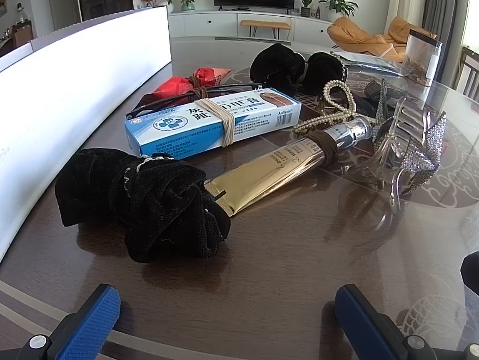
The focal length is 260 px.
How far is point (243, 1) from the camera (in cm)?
211.3
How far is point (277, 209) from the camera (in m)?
0.155
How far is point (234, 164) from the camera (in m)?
0.182
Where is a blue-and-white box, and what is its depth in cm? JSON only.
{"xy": [210, 122], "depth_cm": 17.1}
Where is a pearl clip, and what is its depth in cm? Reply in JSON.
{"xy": [336, 103], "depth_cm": 20.9}
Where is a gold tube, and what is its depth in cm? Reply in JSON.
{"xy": [285, 170], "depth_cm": 15.7}
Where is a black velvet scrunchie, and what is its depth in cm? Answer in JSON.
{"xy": [145, 203], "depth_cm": 10.7}
